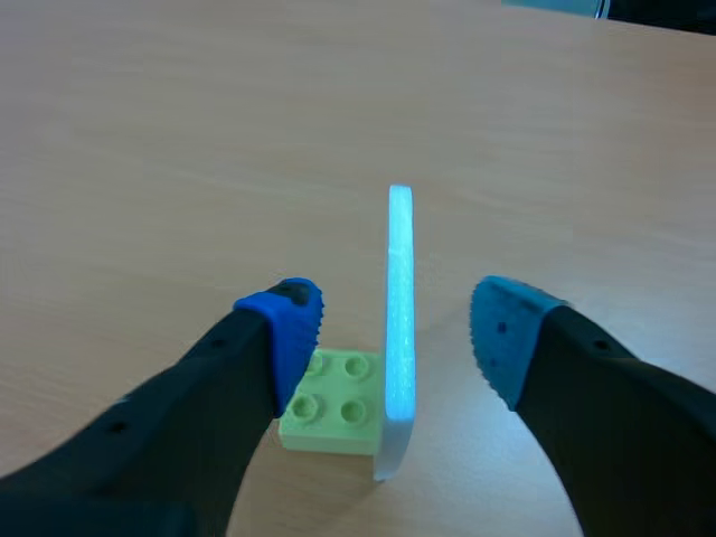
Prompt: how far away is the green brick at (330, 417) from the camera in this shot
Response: approximately 14.5 centimetres

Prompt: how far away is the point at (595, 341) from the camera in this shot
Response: approximately 9.7 centimetres

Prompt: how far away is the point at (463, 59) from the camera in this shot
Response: approximately 32.9 centimetres

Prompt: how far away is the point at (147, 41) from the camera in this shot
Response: approximately 31.4 centimetres

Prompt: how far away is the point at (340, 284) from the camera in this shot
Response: approximately 20.2 centimetres

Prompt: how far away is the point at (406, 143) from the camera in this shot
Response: approximately 26.5 centimetres

